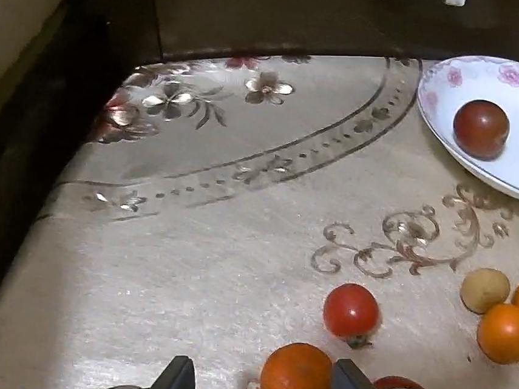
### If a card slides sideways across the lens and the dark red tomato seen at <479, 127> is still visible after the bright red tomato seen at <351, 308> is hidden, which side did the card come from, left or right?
left

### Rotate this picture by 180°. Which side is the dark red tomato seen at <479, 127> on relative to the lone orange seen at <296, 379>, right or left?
left

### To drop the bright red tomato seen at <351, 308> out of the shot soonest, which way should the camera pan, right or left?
left

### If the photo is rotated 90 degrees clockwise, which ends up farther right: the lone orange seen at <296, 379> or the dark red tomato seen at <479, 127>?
the dark red tomato

